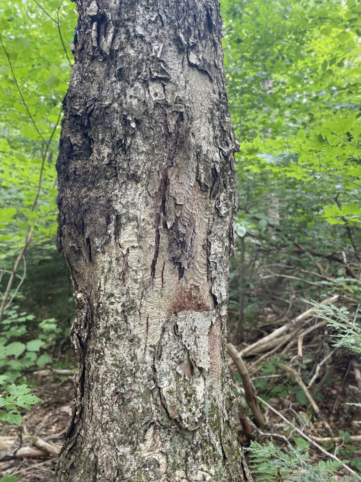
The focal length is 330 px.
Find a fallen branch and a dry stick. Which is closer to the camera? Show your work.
Fallen branch: at (306, 437), depth ≈ 146.8 cm
Dry stick: at (285, 327), depth ≈ 224.0 cm
Compare the depths: 146.8 < 224.0
Answer: fallen branch
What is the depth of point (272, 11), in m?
2.255
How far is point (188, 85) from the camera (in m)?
1.066
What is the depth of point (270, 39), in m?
2.368
